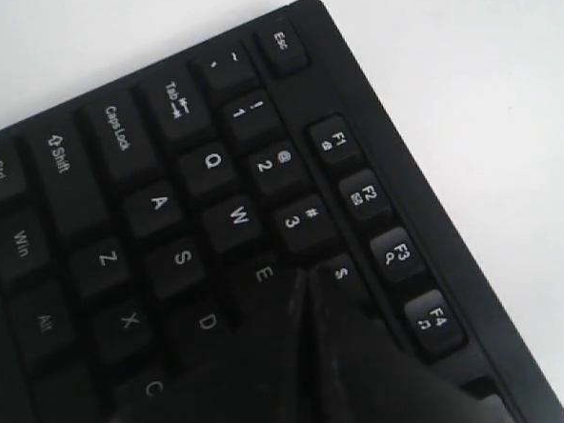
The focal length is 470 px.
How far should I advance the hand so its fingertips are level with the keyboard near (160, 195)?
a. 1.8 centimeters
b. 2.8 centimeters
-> b.
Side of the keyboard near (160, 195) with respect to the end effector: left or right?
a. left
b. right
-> a.
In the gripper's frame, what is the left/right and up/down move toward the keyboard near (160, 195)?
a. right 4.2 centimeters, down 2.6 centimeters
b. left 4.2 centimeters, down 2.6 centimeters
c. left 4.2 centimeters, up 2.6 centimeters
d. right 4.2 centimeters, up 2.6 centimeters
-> c.
